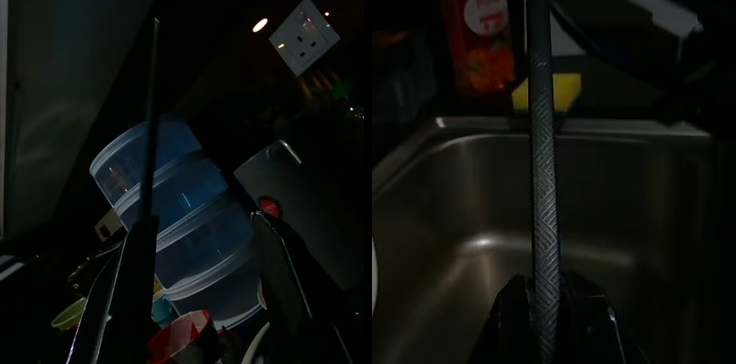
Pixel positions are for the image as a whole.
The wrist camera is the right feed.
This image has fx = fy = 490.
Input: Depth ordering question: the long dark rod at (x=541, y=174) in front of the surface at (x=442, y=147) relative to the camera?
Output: yes
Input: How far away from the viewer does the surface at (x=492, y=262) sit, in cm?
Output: 70.0 cm
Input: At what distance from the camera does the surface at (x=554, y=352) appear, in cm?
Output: 8.1 cm
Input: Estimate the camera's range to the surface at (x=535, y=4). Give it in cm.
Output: 10.1 cm
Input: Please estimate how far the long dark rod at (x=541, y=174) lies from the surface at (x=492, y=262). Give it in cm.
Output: 62.8 cm
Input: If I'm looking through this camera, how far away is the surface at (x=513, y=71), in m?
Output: 0.752 m
